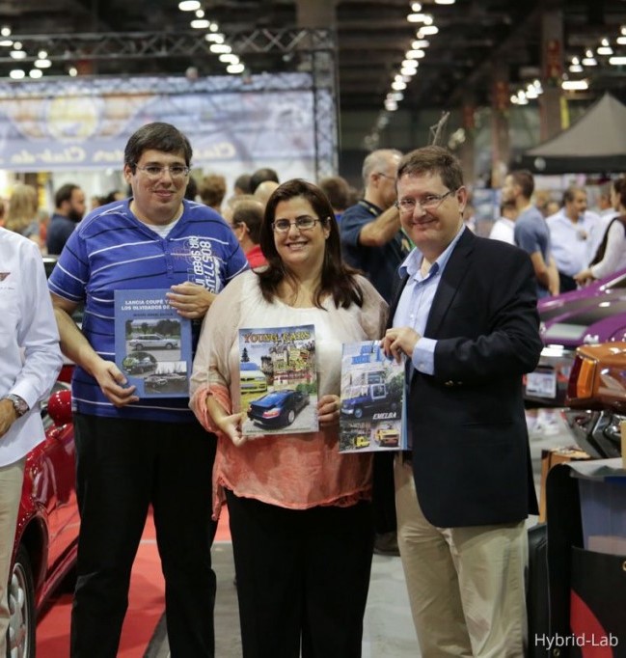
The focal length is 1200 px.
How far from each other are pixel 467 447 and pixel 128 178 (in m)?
1.44

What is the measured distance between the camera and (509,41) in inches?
1282

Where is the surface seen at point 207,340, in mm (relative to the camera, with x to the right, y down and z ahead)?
(-310, 33, 3527)

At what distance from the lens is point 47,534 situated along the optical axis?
14.2 feet

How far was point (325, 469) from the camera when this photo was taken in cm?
340

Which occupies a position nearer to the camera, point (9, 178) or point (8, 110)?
point (8, 110)

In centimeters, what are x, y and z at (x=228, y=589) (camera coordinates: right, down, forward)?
(-41, 125, 573)

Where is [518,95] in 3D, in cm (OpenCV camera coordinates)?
(703, -801, 4094)

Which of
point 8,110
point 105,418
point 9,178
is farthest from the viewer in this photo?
point 9,178

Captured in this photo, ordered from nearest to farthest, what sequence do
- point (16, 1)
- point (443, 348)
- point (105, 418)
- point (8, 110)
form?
point (443, 348)
point (105, 418)
point (8, 110)
point (16, 1)

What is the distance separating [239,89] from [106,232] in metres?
10.5

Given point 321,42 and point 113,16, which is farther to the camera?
point 113,16

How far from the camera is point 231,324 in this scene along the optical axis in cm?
348

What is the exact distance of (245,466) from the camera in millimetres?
3451

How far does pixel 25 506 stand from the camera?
13.3 ft

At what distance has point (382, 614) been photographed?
534 centimetres

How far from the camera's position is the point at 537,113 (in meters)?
45.6

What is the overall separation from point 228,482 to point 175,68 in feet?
112

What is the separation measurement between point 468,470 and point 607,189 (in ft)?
47.0

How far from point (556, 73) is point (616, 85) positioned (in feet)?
32.2

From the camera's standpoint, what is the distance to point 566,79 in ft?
116

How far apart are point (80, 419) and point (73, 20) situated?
81.1 ft

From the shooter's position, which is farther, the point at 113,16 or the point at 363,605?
the point at 113,16
